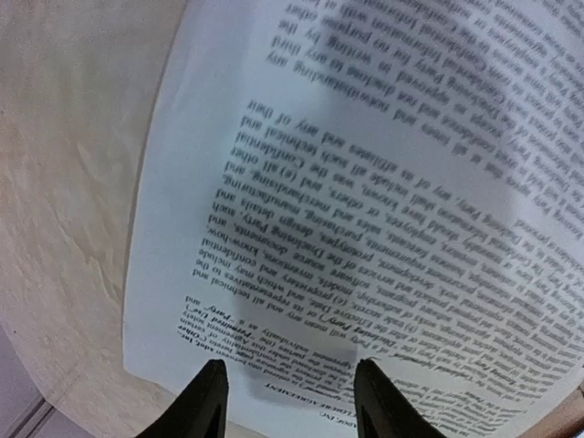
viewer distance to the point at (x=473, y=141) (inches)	2.8
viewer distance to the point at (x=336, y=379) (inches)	4.7
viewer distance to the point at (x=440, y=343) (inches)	3.8
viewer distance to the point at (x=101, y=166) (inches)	4.1
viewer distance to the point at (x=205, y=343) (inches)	5.1
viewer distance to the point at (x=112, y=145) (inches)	3.9
